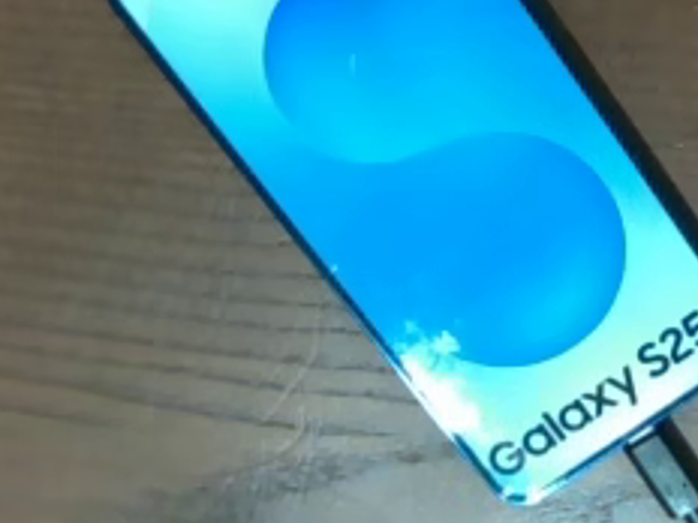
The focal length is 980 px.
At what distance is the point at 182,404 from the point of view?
25.3cm

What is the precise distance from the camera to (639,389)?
0.735 ft

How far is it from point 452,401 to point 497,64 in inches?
3.12

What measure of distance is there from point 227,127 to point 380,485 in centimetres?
9.5

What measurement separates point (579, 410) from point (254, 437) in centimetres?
8.1

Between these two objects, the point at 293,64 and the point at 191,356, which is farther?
the point at 191,356

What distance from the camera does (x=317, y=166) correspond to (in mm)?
227

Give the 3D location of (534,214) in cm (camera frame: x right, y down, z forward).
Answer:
(4.2, -1.1, 22.0)

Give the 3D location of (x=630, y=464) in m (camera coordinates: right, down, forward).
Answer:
(0.071, 0.052, 0.238)

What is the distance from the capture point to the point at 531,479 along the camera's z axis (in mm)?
234

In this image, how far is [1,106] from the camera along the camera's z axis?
0.244 metres

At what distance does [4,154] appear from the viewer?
24.7cm

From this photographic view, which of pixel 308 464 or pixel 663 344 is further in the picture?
pixel 308 464

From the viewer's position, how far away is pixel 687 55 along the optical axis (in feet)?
0.710

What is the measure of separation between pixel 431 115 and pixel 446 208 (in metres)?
0.021

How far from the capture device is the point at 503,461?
0.234 meters

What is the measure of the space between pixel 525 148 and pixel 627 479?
0.293ft

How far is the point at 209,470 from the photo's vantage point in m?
0.255

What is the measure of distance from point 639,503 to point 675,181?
8.3cm

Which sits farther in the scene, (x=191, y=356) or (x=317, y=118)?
(x=191, y=356)

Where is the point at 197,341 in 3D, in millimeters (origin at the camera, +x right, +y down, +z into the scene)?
(-35, 20, 249)
